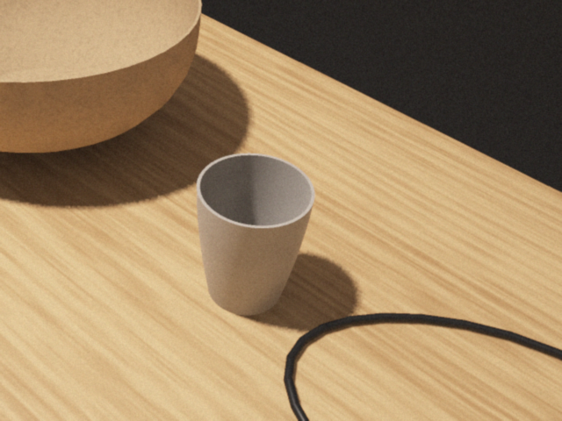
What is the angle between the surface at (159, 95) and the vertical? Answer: About 16°
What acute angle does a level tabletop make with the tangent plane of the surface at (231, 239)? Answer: About 86°
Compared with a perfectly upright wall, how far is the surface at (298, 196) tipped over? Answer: About 4°
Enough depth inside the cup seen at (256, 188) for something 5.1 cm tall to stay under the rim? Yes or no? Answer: Yes
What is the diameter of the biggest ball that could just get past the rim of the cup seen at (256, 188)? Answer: About 6.7 cm
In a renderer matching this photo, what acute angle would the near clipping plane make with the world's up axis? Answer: About 40°
